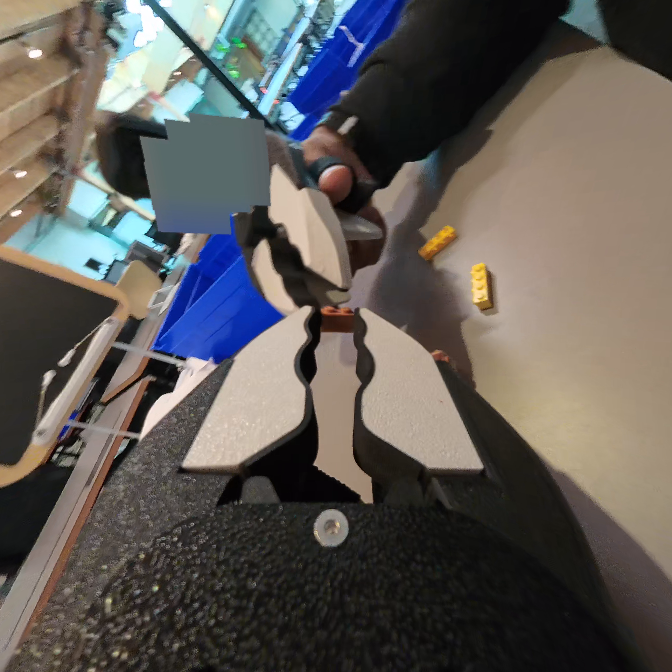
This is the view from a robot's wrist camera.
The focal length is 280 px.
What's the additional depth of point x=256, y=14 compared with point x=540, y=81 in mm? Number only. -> 4342
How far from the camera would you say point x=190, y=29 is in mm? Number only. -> 4377
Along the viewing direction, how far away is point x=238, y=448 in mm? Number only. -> 65
